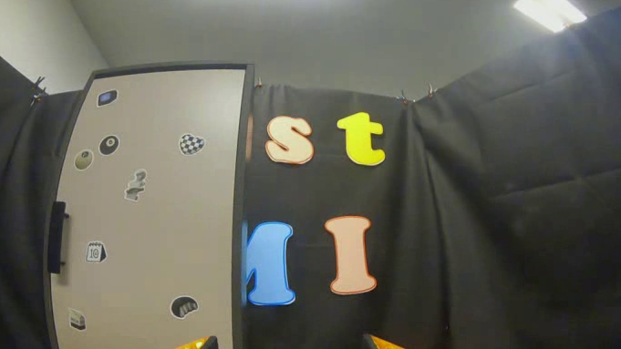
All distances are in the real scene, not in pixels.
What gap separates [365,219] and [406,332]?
1.621 ft

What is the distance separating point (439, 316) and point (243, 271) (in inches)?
29.43

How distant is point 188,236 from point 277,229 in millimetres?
545

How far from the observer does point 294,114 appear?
1217 millimetres

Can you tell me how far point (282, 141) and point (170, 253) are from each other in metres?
0.793

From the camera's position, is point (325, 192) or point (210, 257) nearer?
point (210, 257)

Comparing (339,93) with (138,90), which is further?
(339,93)

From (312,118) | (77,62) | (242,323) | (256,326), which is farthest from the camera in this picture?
(77,62)

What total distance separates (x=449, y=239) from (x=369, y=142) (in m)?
0.549

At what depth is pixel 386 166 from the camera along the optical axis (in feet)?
3.790

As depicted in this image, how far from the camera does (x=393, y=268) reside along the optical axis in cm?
96.6

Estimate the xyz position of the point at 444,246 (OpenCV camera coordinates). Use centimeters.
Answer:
(46.0, 26.0, 87.9)

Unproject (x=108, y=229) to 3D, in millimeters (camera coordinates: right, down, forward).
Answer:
(-360, 96, 415)

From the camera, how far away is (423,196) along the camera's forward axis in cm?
104.1

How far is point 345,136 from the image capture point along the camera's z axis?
1.196 m

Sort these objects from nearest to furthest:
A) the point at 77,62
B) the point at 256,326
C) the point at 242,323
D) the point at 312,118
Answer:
the point at 242,323 → the point at 256,326 → the point at 312,118 → the point at 77,62

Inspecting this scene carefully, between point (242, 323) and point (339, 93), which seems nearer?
point (242, 323)

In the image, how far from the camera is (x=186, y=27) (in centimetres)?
205.9

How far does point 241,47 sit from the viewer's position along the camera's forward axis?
2.394 m

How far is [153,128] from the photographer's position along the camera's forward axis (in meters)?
0.500

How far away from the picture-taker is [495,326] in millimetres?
609

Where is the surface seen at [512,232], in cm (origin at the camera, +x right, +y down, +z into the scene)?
(59.9, 16.4, 68.8)

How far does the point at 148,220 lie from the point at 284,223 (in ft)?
2.012
